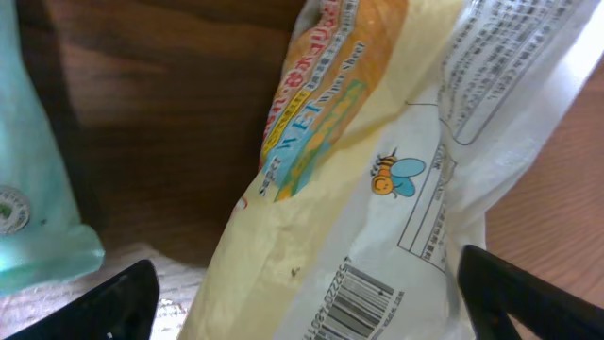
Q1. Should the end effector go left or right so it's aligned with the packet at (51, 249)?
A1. Left.

